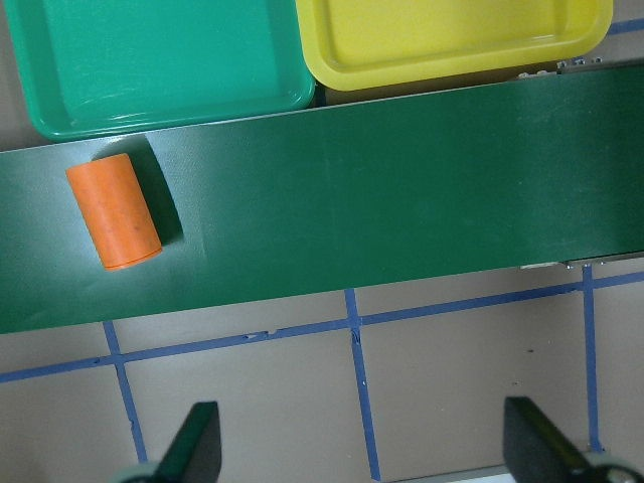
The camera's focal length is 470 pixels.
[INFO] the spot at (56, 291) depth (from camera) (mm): 390
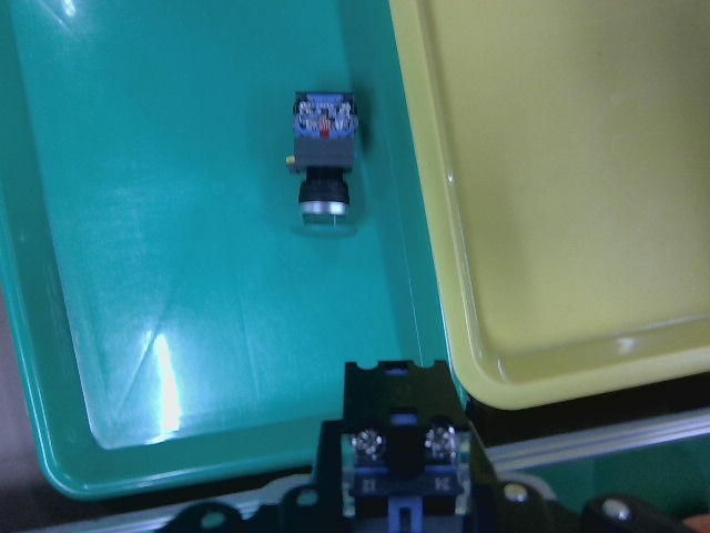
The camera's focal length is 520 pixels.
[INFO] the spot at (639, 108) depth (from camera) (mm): 312
